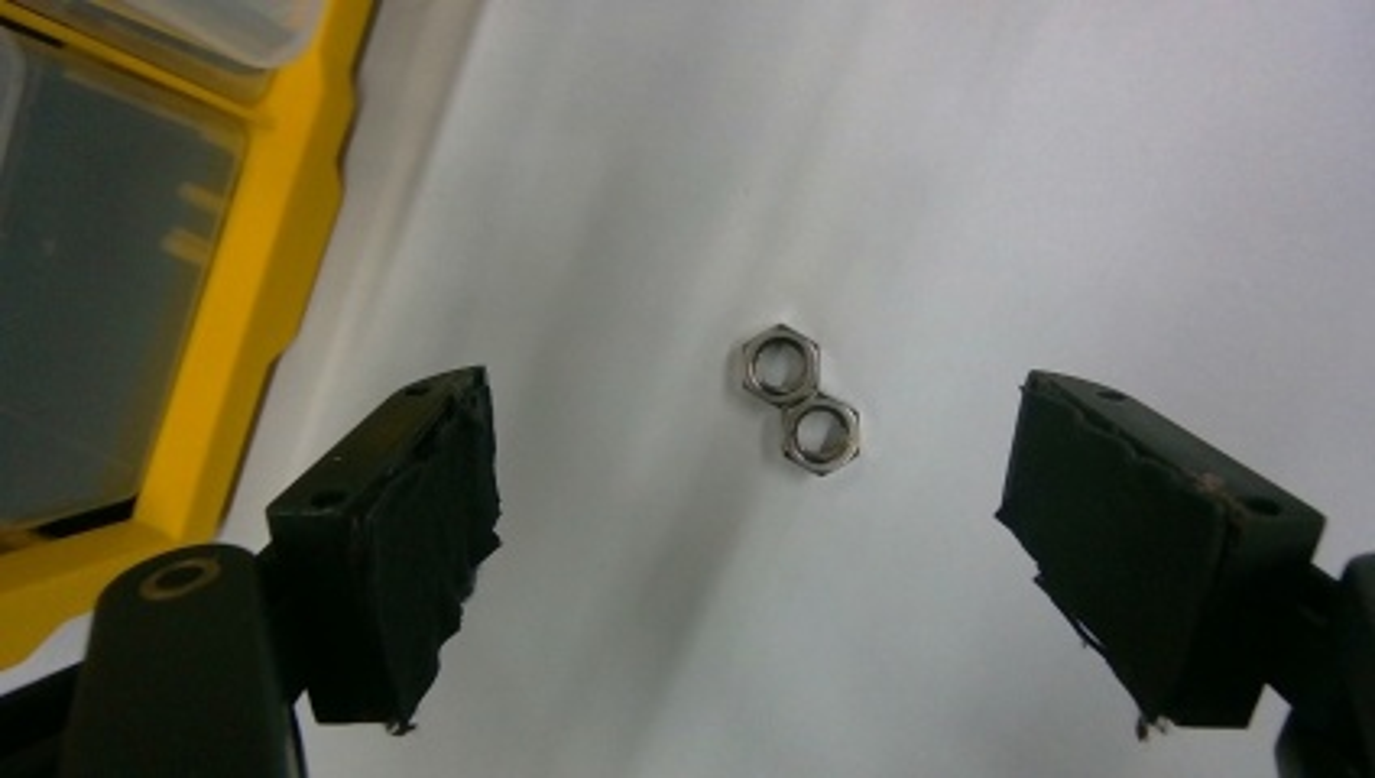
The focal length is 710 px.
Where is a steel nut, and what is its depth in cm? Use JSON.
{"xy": [786, 393], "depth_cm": 19.2}
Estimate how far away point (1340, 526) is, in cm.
18.8
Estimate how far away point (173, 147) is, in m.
0.172
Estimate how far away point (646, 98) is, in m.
0.202
